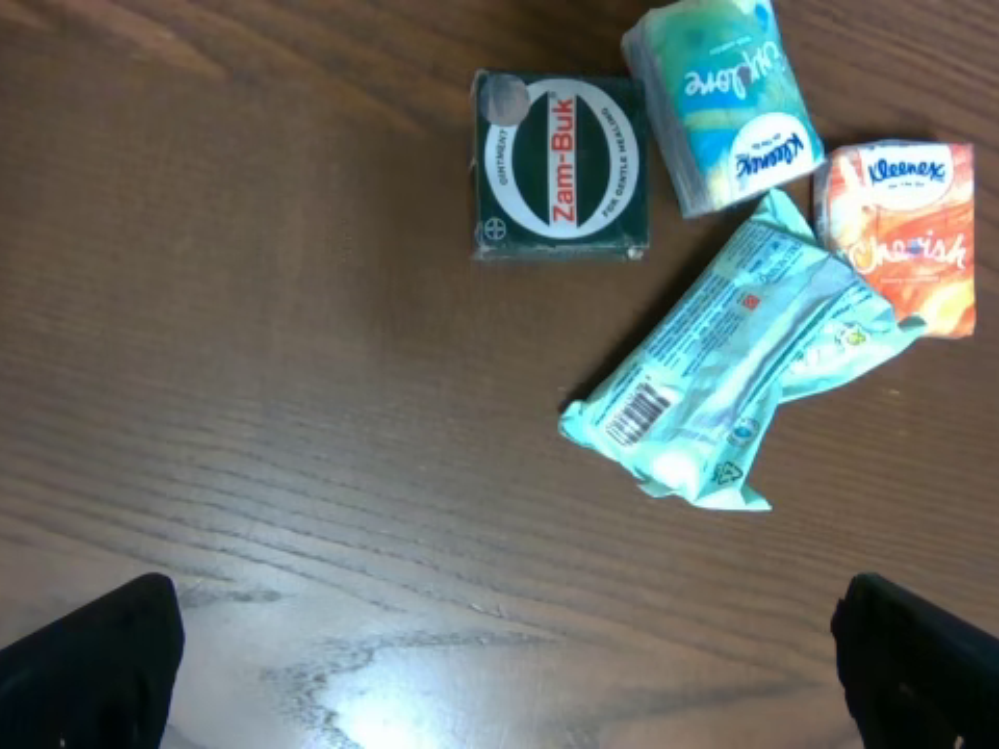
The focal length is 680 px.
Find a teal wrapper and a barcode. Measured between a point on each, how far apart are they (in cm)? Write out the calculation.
Teal wrapper: pixel (779, 329), depth ≈ 24.1 cm
Barcode: pixel (650, 404), depth ≈ 24.4 cm
Offset in the image plane ≈ 5.3 cm
Depth offset = 24.4 - 24.1 = 0.3 cm
Total distance = √(offset in the image plane² + depth offset²) = √(5.3² + 0.3²) = 5.3 cm
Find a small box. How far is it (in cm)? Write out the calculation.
Position in the image: (562, 123)
Edge pixels: (560, 75), (560, 259)
Size in pixels = 259 - 75 = 184 px
Actual size ≈ 6.4 cm
Distance from the camera = focal length · actual size / size in pixels = 680 · 6.4 / 184 = 23.7 cm
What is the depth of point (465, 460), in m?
0.262
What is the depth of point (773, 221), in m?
0.257
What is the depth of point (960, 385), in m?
0.290
